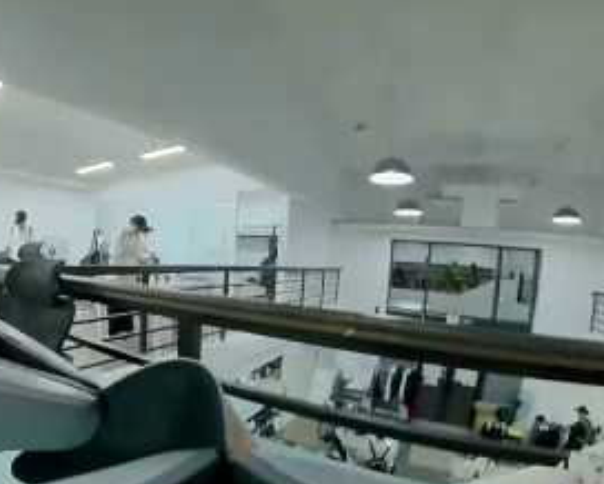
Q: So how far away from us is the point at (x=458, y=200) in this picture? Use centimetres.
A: ~649.1cm
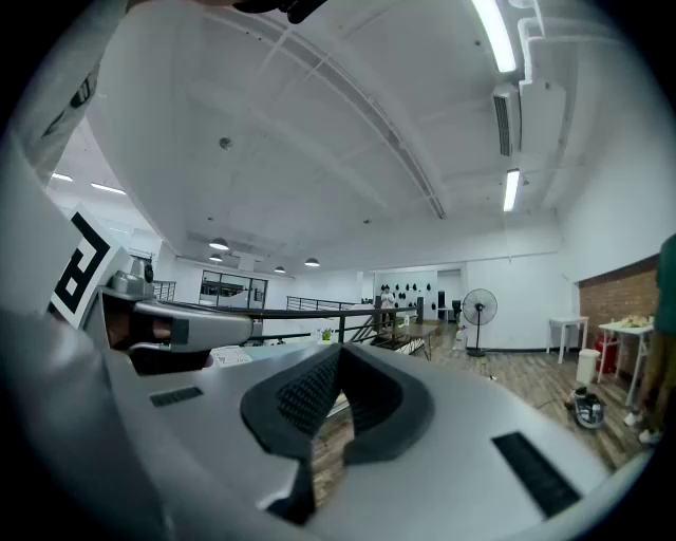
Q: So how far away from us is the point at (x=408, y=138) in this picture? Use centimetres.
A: ~185.7cm
